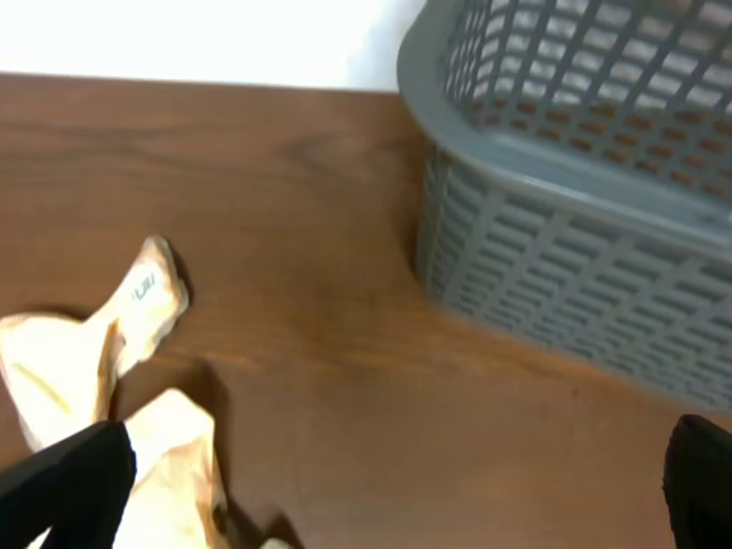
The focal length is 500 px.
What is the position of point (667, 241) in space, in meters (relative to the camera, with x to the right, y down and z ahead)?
(0.136, -0.015, 0.222)

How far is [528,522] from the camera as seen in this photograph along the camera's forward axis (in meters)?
0.42

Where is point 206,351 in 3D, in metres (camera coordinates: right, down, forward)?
(-0.149, 0.072, 0.462)

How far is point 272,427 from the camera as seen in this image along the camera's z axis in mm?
437

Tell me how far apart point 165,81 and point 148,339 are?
341 mm

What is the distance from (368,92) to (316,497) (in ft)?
1.53

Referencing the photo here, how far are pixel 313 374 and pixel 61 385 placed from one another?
20.8cm

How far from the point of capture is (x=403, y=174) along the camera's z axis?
567 mm

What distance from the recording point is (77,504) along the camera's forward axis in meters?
0.08

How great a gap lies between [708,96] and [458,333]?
318 millimetres

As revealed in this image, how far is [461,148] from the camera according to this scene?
0.23 meters

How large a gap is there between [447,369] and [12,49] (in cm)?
60.4

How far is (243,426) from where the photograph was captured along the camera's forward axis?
43.6 cm

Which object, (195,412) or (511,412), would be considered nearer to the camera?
(195,412)

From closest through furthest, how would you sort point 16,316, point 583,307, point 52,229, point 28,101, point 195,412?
point 583,307
point 195,412
point 16,316
point 52,229
point 28,101

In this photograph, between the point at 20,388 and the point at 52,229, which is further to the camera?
the point at 52,229

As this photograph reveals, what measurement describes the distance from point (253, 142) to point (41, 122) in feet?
0.80

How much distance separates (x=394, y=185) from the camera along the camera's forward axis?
0.56 metres

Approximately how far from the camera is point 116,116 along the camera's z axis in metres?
0.57

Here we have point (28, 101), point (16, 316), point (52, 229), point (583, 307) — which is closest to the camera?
point (583, 307)

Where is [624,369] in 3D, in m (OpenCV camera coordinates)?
(0.231, 0.085, 0.441)

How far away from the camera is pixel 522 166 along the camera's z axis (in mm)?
225

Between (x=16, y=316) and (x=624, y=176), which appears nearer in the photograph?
(x=16, y=316)
